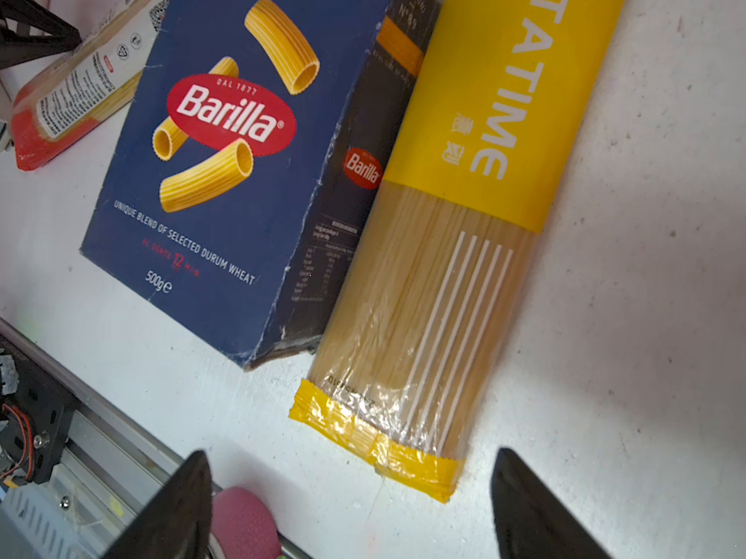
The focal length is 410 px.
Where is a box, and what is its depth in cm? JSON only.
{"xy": [283, 63], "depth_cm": 20.0}
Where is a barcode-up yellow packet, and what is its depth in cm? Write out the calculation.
Pixel: (390, 393)
Endpoints: (396, 141), (553, 197)
Span in the image = √((553 − 396)² + (197 − 141)²) = 167 px
Real span ≈ 7.8 cm
Depth = focal length × real span ÷ span in the image = 410 × 7.8 ÷ 167 = 19.1 cm
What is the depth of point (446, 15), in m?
0.21
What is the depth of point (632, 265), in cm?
18.2
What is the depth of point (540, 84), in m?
0.19
